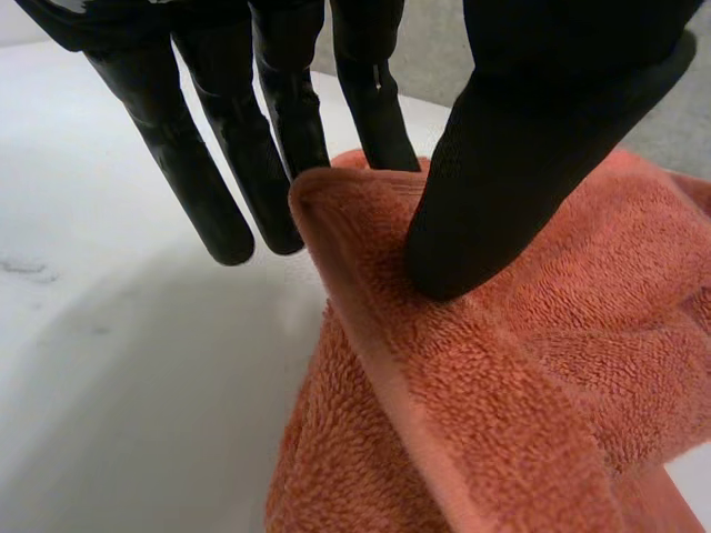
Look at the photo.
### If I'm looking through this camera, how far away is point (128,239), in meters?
0.223

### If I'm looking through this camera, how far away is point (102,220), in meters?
0.232

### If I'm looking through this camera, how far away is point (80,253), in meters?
0.205

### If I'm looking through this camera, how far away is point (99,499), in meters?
0.127

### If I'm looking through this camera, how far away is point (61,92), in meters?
0.374

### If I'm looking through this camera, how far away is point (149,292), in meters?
0.193

